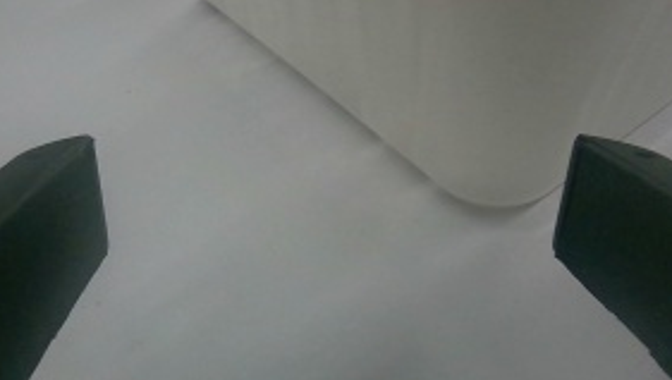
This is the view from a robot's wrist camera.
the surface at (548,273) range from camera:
157 mm.
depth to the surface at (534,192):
157 mm.
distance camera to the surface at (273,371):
143 mm.
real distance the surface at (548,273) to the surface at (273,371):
84 mm.
